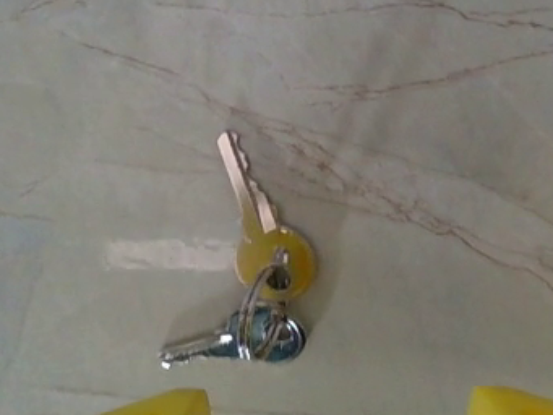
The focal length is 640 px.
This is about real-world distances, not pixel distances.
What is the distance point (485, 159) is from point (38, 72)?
0.076m

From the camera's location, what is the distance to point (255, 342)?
0.117 meters

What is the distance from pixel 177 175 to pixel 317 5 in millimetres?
37

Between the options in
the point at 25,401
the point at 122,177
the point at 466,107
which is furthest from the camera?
the point at 25,401

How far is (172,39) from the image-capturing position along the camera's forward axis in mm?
102

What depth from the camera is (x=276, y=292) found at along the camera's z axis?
112 millimetres

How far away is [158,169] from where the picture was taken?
111 millimetres

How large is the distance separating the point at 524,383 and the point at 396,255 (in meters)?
0.031

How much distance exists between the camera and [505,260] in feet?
0.327

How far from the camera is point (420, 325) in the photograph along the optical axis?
0.108 m

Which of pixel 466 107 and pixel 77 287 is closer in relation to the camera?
pixel 466 107

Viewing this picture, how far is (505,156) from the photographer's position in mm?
94

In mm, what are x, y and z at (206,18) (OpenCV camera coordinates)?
(-11, -30, 100)

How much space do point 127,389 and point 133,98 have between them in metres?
0.059

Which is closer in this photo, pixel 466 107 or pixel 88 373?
pixel 466 107

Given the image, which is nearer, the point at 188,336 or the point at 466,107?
the point at 466,107

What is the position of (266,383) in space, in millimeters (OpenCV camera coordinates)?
(-2, 33, 120)

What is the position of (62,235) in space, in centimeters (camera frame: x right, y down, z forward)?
(-3.9, 0.5, 12.1)

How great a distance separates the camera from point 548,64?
8.8 cm

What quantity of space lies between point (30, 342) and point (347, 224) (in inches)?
2.80

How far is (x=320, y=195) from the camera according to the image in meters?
0.105

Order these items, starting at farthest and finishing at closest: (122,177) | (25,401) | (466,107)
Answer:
(25,401) > (122,177) > (466,107)

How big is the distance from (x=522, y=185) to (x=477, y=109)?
14 mm
